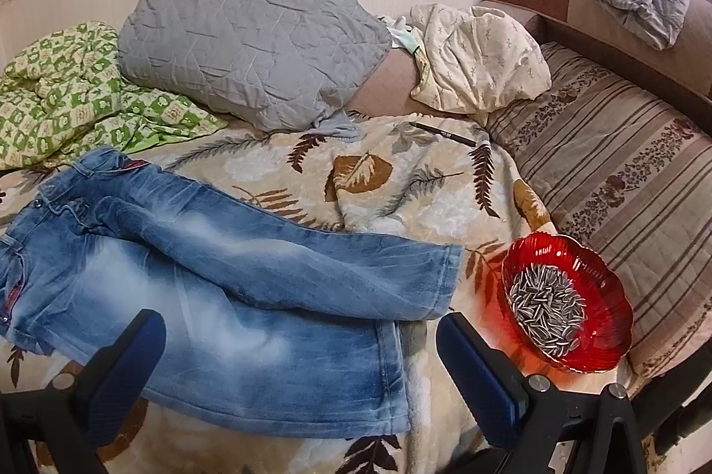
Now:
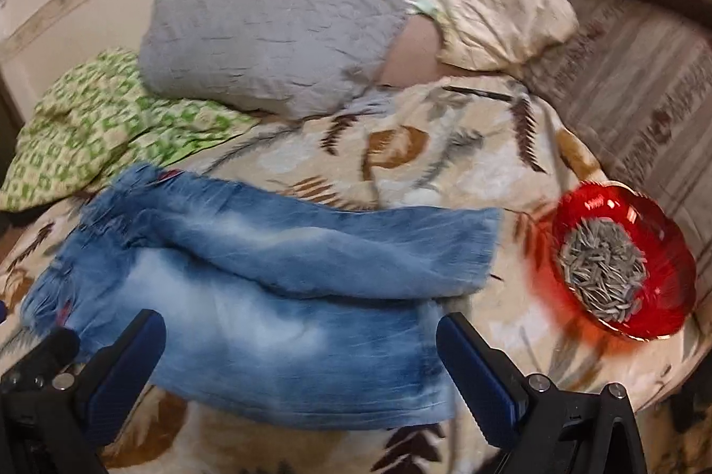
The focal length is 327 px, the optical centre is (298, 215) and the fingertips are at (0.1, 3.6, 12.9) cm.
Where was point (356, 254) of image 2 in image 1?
[327, 272]
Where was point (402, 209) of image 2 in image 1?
[370, 235]
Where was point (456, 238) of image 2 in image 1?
[422, 268]
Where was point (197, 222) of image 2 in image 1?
[162, 219]
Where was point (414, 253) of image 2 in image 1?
[381, 278]
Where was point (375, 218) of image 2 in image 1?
[342, 240]
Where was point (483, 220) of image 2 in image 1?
[448, 255]
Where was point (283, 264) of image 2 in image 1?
[254, 274]
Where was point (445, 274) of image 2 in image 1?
[410, 300]
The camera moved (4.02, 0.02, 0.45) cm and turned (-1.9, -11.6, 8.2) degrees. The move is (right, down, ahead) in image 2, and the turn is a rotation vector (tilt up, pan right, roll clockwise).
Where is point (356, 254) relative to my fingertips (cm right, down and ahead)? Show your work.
Match in image 1: (327, 272)
Lens distortion: small
With the camera's turn undone = (327, 272) rotated by (1.9, 11.6, -8.2) degrees = (403, 253)
Disparity in x = 403 − 356 = 47 px
Pixels from centre = 403 − 298 = 105 px
Depth = (focal length × move right − pixels from centre × move ahead) / disparity = (327 × 4.02 − 105 × 0.45) / 47 = (1314.54 − 47.25) / 47 = 1267.29 / 47 = 27.0 cm
Right of the camera ≈ 4.9 cm
Down from the camera ≈ 3.3 cm
From the fingertips = (right, down, depth) − fingertips = (4.9, 3.3, 27.0) − (0.1, 3.6, 12.9) = (4.8, -0.3, 14.1) cm
Would the fingertips close on that exact spot? no
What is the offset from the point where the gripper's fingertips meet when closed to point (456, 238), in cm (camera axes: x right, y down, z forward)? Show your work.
Match in image 1: (422, 268)
Lens distortion: too large to triangulate
Estimated depth ≈ 24.1 cm
Right of the camera ≈ 12.8 cm
Down from the camera ≈ 1.8 cm
From the fingertips = (right, down, depth) − fingertips = (12.8, 1.8, 24.1) − (0.1, 3.6, 12.9) = (12.7, -1.8, 11.2) cm
Would the fingertips close on that exact spot? no
